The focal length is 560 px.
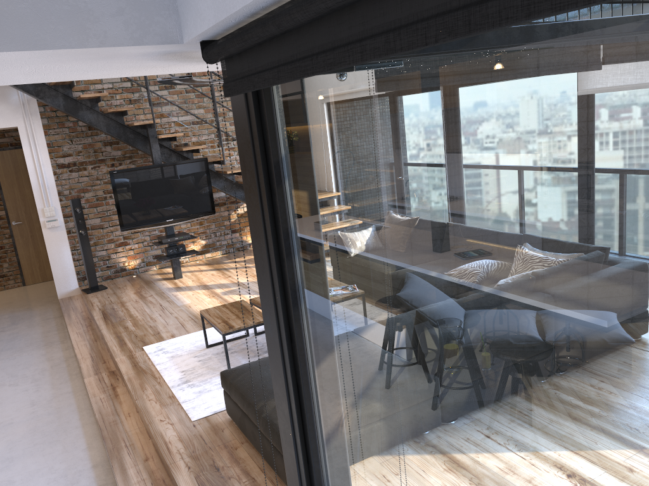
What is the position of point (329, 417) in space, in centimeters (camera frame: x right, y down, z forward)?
(1, 41, 138)

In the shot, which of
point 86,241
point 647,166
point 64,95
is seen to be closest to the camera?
point 647,166

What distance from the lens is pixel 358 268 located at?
3.59 ft

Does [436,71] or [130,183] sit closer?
[436,71]

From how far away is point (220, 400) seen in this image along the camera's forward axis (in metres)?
3.96

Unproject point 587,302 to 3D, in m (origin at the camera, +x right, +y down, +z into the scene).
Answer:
(0.30, 0.06, 0.65)

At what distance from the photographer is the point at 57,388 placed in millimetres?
4952

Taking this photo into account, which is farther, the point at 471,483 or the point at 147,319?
the point at 147,319

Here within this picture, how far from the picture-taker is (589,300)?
64cm

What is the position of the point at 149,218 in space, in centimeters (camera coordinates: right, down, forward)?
(-217, -42, 695)

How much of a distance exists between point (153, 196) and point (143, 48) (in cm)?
597

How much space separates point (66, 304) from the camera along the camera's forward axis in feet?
23.6

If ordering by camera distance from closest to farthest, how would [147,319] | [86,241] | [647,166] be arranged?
[647,166]
[147,319]
[86,241]

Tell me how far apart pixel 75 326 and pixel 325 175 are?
233 inches

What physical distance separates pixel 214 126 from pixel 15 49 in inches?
245

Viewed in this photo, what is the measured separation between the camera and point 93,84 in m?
7.27

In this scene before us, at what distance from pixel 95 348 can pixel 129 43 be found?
493cm

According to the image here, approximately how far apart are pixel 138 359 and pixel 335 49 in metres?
4.54

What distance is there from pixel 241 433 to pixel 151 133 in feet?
15.0

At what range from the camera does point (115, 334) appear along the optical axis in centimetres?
556

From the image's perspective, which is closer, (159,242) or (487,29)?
(487,29)

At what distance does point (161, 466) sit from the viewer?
135 inches

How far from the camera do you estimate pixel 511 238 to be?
73 cm
